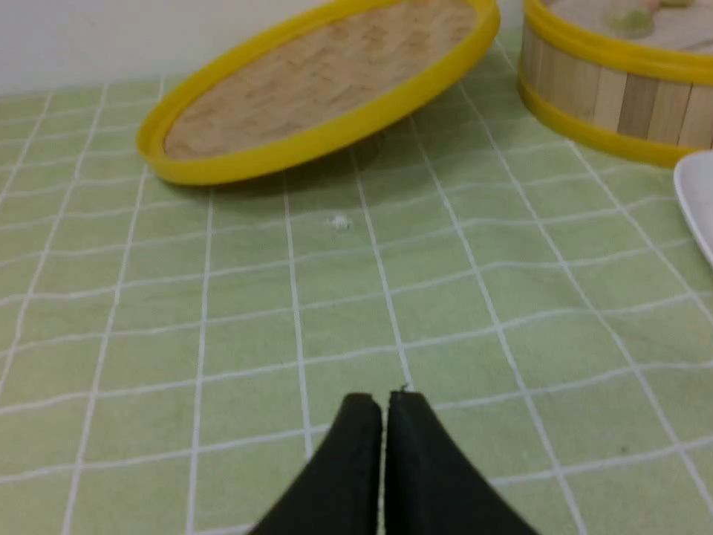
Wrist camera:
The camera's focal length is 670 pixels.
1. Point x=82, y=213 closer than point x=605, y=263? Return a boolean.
False
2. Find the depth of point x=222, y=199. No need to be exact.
Close to 429 millimetres.
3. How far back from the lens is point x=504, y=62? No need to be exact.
It's about 543 millimetres away.
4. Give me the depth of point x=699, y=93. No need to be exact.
Roughly 373 millimetres from the viewpoint.
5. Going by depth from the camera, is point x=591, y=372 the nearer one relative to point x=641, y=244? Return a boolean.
True
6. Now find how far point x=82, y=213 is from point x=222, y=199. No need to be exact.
I'd say 90 millimetres.
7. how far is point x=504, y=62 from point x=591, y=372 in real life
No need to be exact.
Straight line: 329 millimetres.
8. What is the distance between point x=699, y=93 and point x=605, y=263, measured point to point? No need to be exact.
Close to 116 millimetres.
